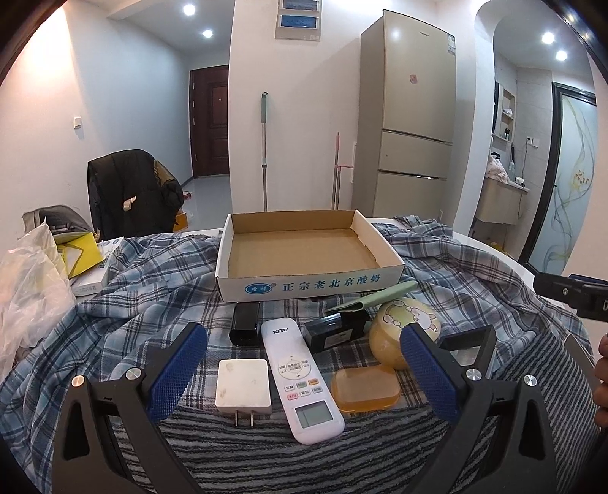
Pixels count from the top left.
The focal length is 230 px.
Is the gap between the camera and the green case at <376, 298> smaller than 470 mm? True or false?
True.
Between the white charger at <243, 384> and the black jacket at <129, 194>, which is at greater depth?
black jacket
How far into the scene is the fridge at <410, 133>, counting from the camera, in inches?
44.5
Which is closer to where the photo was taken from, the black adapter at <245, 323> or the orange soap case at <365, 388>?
orange soap case
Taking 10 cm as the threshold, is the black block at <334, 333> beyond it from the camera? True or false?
True.
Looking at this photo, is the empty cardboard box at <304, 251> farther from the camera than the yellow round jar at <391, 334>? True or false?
True.
